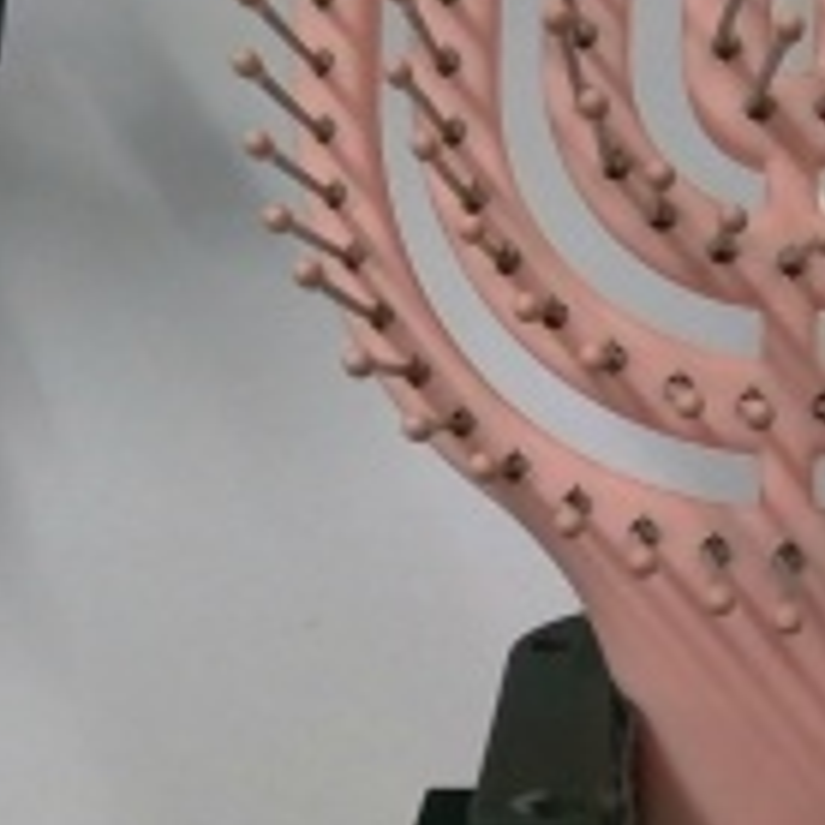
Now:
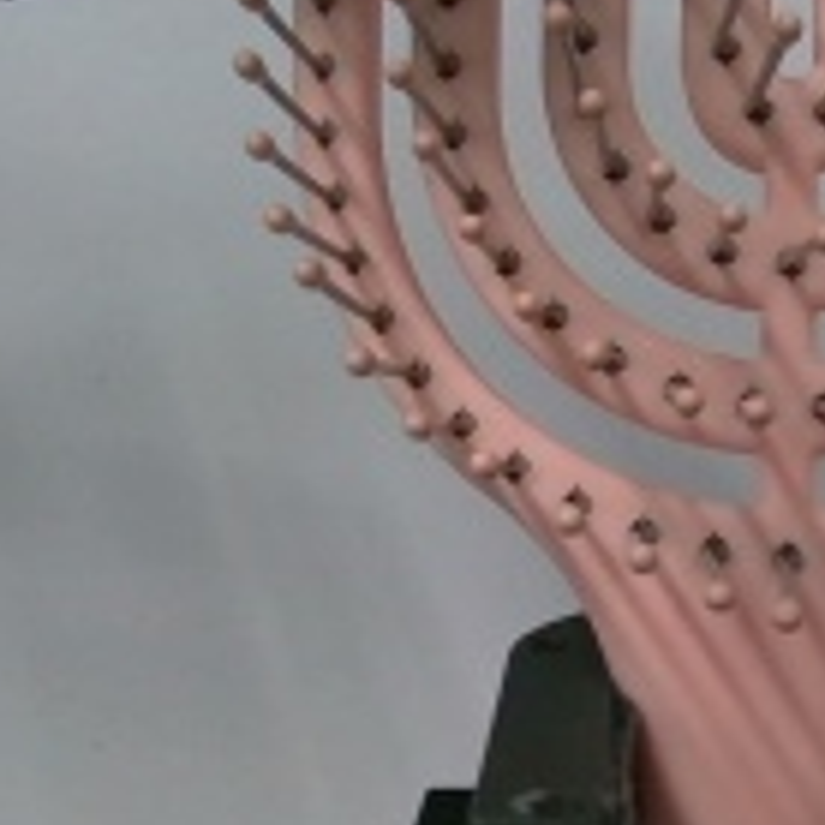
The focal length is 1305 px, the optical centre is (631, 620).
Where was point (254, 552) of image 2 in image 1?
[41, 417]
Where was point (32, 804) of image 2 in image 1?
out of view
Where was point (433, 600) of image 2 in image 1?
[194, 441]
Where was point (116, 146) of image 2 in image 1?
out of view
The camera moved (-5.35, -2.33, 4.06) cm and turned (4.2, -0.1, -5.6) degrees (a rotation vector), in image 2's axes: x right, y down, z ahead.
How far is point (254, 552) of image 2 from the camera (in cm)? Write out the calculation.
In image 1: (41, 417)
Lens distortion: small
With the camera's turn undone = (41, 417) rotated by (-4.2, 0.1, 5.6) degrees = (67, 458)
Shift in x = 67 − 254 = -187 px
Pixels from centre = 67 − 631 = -564 px
Depth = (focal length × move right − pixels from centre × move ahead) ÷ shift = (1305 × (-5.35) − (-564) × 4.06) ÷ (-187) = (-6981.75 − (-2289.84)) ÷ (-187) = -4691.91 ÷ (-187) = 25.1 cm
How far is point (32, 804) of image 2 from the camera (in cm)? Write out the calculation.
In image 1: out of view, so can't triangulate
Estimated depth ≈ 21.1 cm
